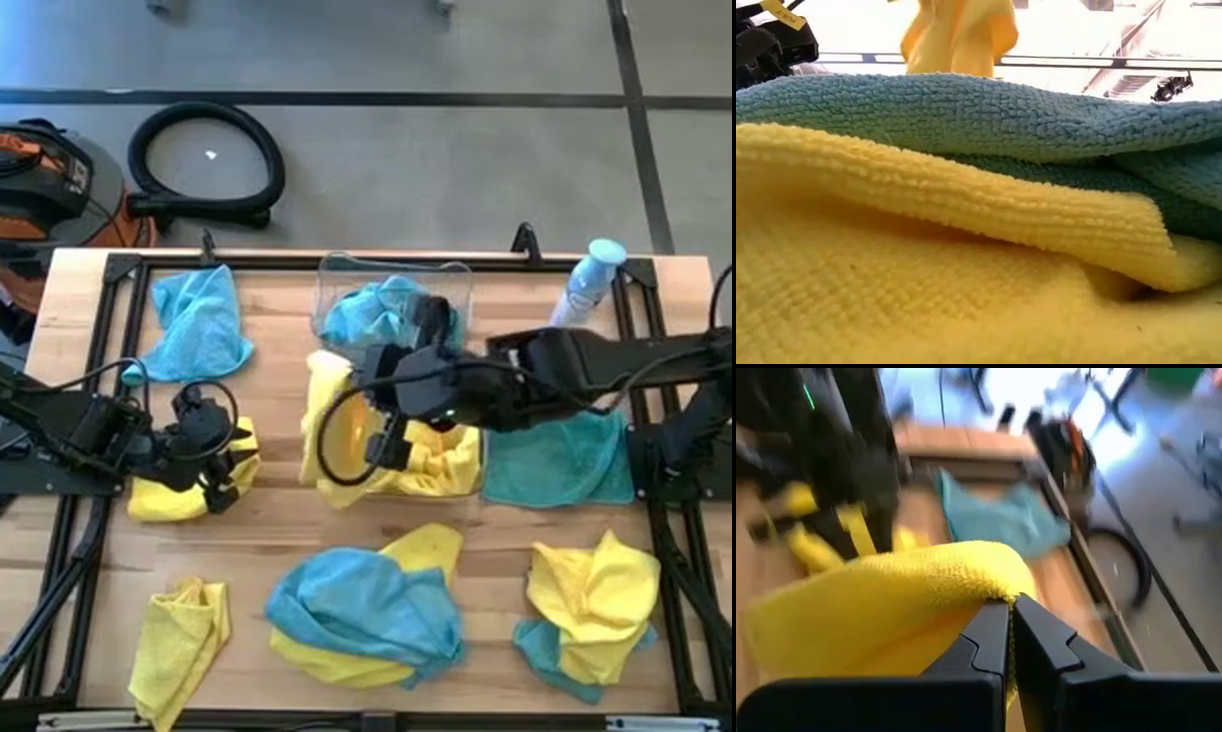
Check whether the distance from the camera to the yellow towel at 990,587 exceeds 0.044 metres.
yes

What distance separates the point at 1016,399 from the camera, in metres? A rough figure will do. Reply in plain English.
From the lens, the point at 1016,399 is about 2.7 metres away.

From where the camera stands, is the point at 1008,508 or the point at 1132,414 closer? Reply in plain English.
From the camera's viewpoint, the closer of the point at 1008,508 and the point at 1132,414 is the point at 1008,508.

